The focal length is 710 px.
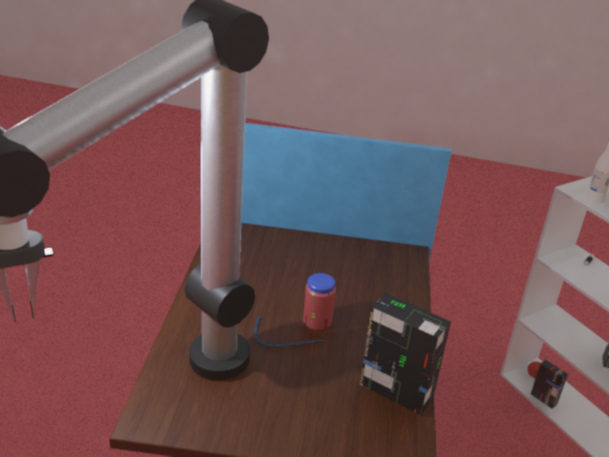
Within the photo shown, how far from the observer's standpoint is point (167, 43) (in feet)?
3.73

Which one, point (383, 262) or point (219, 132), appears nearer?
point (219, 132)

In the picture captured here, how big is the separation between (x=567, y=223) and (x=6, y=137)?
6.766 feet

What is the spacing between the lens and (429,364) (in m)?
1.42

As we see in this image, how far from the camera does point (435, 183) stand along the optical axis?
1942 mm

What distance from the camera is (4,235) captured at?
1.06 meters

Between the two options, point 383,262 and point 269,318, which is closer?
point 269,318

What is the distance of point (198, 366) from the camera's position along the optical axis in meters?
1.54

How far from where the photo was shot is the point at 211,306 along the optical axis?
1444mm

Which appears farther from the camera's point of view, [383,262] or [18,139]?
[383,262]

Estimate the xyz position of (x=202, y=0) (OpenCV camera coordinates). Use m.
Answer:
(-0.171, -0.383, 1.196)

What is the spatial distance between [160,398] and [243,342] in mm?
220

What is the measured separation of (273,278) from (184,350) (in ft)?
1.14

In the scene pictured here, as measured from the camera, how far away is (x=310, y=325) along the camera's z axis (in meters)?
1.70

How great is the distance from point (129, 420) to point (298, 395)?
351 mm

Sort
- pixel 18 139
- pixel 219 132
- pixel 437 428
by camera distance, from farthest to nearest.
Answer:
pixel 437 428
pixel 219 132
pixel 18 139

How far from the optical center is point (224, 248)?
1.39 m

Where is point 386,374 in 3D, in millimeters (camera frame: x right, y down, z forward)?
(175, 313, 1503)

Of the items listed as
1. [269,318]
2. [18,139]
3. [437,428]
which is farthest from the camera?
[437,428]

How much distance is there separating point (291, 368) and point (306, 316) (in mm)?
152

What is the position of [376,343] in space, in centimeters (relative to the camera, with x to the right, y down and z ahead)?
(15.2, 24.1, 148.0)

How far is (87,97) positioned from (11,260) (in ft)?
0.89

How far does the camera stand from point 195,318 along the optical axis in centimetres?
171.6
